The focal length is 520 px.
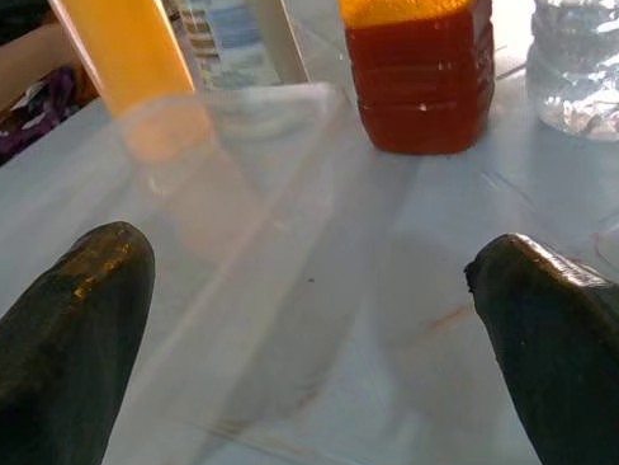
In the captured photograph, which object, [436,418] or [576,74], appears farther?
[576,74]

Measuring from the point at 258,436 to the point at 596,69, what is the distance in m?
0.17

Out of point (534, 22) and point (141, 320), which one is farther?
point (534, 22)

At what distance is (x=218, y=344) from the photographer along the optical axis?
172 millimetres

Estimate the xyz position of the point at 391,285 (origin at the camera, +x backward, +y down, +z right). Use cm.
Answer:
(-17.3, 1.7, 2.7)

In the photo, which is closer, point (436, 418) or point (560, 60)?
point (436, 418)

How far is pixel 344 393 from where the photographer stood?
0.15m

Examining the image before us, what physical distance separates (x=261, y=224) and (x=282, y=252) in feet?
0.07

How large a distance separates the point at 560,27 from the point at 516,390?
0.531ft

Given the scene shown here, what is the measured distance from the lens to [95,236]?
86mm

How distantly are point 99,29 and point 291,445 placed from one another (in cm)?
21.6

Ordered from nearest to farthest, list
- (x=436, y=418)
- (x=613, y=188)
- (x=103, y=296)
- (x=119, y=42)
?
(x=103, y=296) < (x=436, y=418) < (x=613, y=188) < (x=119, y=42)

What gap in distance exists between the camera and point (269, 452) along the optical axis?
5.46 inches

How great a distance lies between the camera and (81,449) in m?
0.07

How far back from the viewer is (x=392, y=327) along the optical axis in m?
0.16

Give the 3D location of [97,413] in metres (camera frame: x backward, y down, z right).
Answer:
(-0.072, 0.026, -0.030)

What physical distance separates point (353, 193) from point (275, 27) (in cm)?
8.7

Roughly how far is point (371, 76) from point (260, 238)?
79 mm

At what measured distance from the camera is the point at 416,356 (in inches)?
5.89

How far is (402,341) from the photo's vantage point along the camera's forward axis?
15.5 centimetres

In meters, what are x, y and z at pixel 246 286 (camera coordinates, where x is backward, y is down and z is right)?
(-0.190, 0.020, -0.023)

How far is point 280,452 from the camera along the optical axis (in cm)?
13.8

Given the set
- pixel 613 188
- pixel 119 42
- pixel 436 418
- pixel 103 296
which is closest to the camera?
pixel 103 296
